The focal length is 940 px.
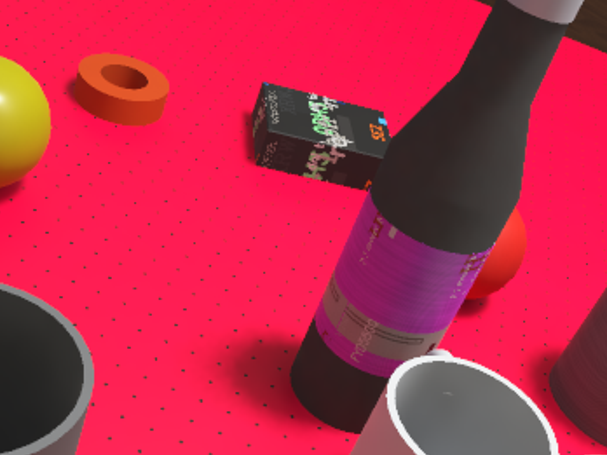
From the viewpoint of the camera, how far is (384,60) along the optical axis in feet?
2.774

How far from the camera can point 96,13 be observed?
73.8cm

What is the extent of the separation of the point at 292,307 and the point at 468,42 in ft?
1.690

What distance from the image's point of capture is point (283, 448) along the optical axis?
433 mm

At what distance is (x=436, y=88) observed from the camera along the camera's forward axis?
32.78 inches

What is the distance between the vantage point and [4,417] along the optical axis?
325 mm

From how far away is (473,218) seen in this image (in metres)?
0.385

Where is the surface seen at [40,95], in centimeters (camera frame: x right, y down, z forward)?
(-14.0, -7.1, 50.2)

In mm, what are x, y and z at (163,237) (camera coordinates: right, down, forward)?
(-80, 6, 533)

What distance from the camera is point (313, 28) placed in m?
0.851

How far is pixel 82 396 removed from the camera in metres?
0.270
